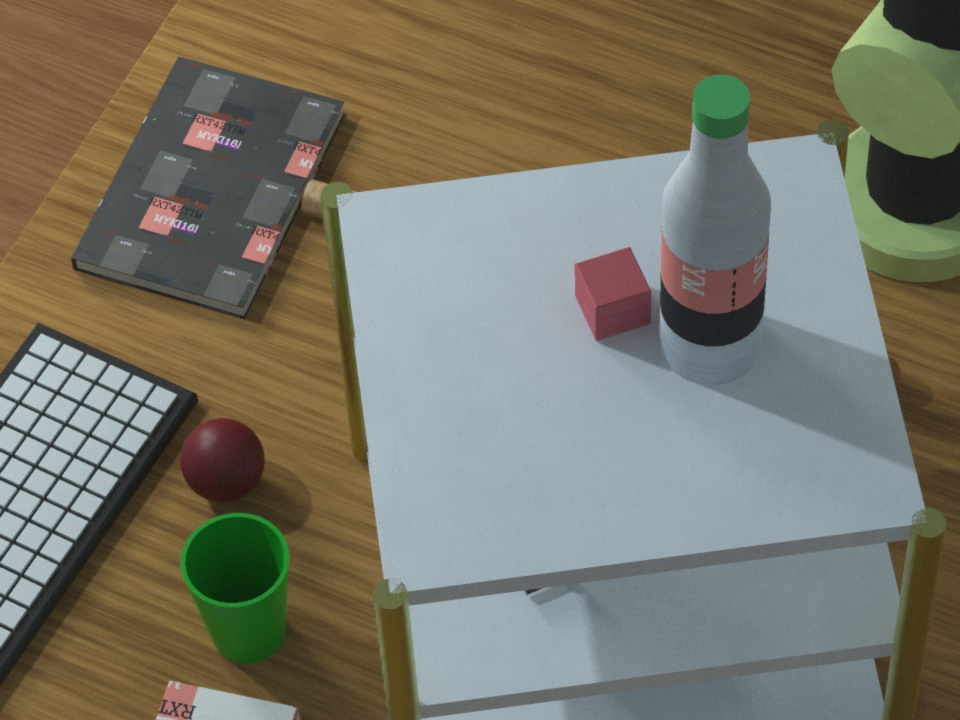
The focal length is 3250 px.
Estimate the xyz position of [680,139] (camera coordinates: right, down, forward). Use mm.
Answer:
(145, -160, 2356)

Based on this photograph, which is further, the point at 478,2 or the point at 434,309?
the point at 478,2

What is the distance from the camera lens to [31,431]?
221.4 centimetres

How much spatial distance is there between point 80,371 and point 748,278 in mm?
607

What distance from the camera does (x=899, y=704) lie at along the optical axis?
1.994 metres

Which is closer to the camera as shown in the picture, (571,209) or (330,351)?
(571,209)

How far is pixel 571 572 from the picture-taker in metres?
1.826

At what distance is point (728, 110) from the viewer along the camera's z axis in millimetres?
1709

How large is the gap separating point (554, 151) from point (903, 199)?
265 mm

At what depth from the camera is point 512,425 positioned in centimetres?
187.9

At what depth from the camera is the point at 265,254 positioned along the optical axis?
229.3cm

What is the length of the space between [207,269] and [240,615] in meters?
0.325

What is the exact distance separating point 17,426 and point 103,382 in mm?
66

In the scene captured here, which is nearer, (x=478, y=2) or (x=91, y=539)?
(x=91, y=539)

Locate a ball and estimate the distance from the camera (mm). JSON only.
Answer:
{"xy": [222, 460], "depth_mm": 2154}

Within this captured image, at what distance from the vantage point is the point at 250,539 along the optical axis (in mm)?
2098

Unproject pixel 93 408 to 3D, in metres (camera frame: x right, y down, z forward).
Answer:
(-0.265, 0.033, 2.226)

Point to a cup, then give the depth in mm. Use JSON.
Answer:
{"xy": [239, 575], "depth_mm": 2128}

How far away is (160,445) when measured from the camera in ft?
7.252
